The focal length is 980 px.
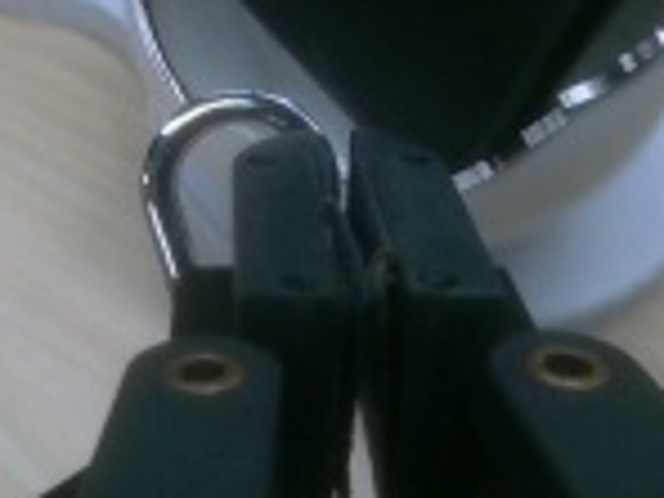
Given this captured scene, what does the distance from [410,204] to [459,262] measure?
0.036ft

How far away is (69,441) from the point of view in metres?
0.236

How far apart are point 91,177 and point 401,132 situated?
0.317ft

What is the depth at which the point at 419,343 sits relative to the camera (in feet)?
0.258

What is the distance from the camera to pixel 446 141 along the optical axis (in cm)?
23.0

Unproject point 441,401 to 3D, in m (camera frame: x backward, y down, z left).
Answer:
(-0.080, 0.012, -0.008)

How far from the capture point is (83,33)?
12.46 inches

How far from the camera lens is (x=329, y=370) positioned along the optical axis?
0.265 feet

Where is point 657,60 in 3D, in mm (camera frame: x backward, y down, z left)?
(-194, -37, -63)

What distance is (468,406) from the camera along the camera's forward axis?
0.078 metres

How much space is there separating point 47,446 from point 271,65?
4.62 inches

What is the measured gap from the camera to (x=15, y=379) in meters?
0.245

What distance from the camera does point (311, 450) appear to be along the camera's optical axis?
83 mm

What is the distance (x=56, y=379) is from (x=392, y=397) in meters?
0.181

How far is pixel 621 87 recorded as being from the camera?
191 millimetres

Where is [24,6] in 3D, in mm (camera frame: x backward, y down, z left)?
(-317, -82, 104)

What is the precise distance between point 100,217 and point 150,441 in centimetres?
21.9

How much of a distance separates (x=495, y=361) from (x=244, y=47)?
206 millimetres
